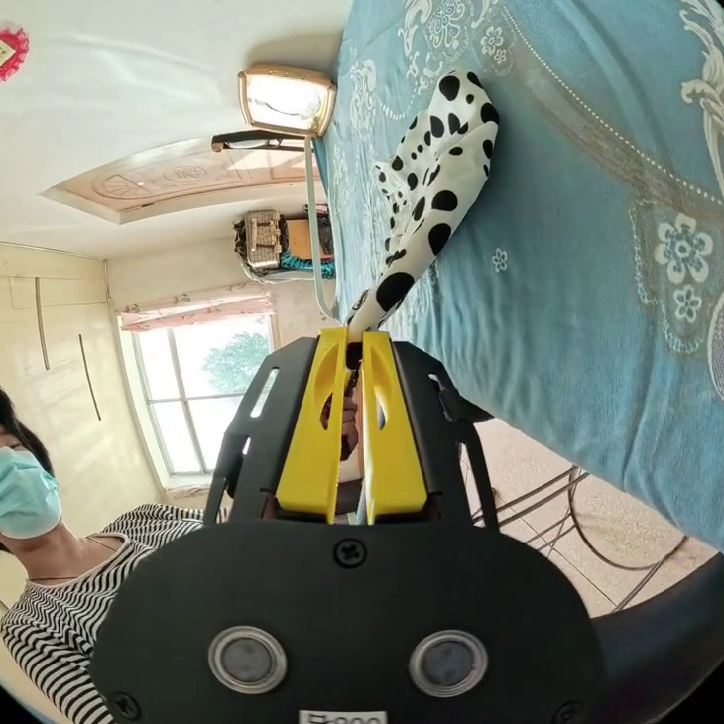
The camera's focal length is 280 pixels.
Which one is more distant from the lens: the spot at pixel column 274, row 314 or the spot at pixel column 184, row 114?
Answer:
the spot at pixel column 274, row 314
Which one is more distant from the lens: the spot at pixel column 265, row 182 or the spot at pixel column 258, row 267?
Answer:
the spot at pixel column 258, row 267
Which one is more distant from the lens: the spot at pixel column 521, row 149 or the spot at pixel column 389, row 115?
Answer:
the spot at pixel column 389, row 115
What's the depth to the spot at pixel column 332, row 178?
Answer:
~1.27 m
